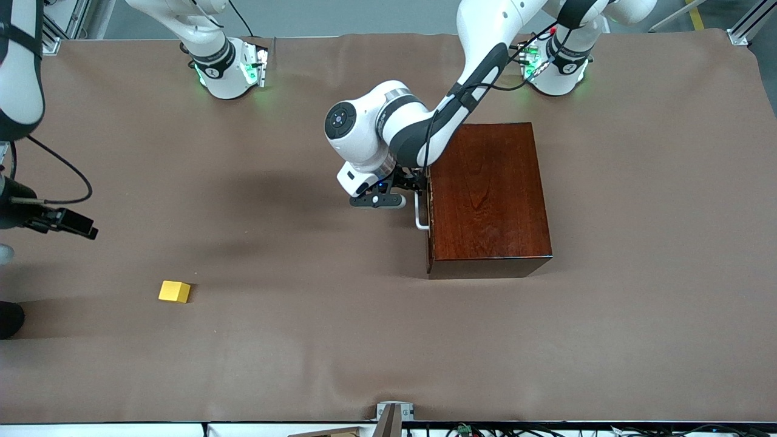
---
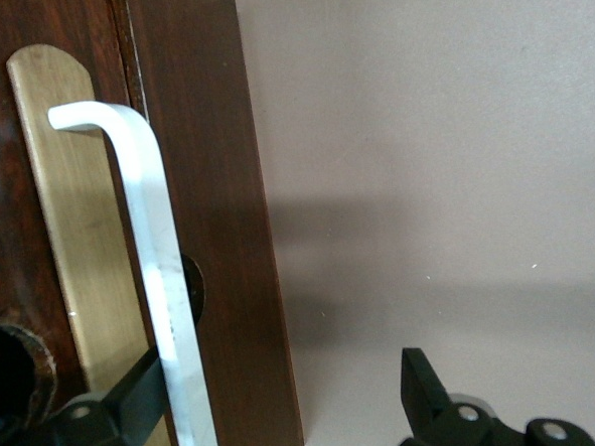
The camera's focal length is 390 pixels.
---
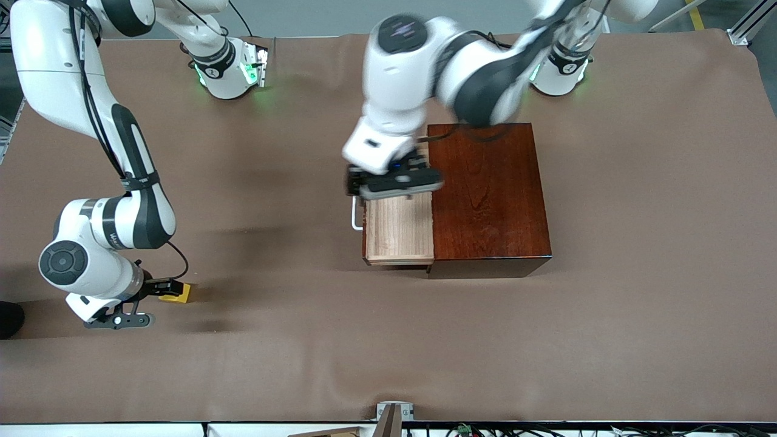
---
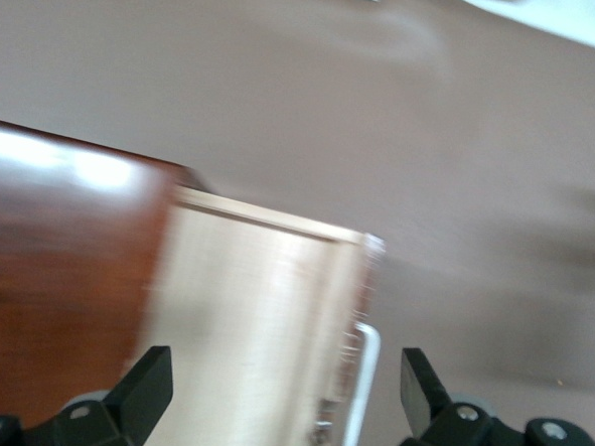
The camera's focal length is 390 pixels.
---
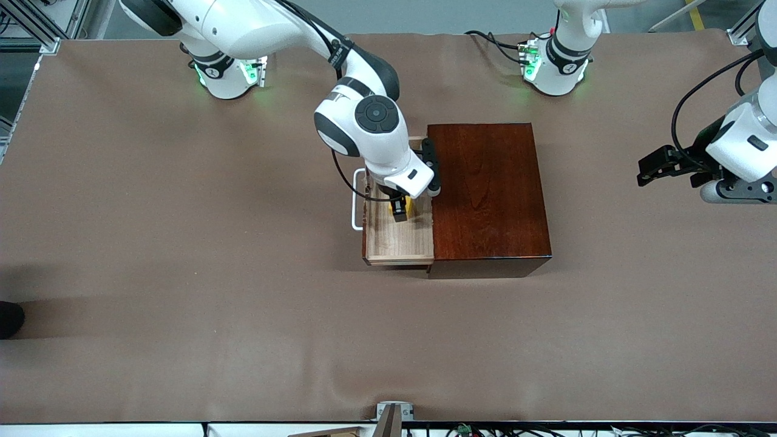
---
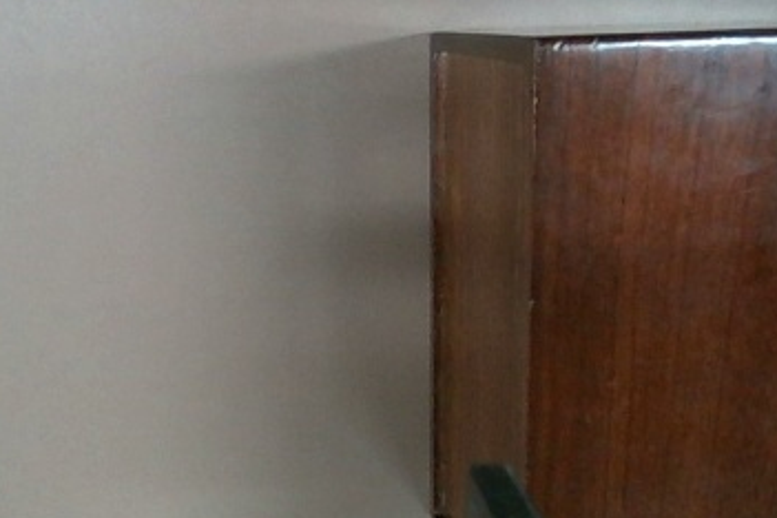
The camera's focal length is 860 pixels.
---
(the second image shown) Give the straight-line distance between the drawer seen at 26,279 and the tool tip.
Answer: about 10.0 centimeters
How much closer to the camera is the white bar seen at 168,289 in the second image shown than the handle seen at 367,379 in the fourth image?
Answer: 37.4 centimeters
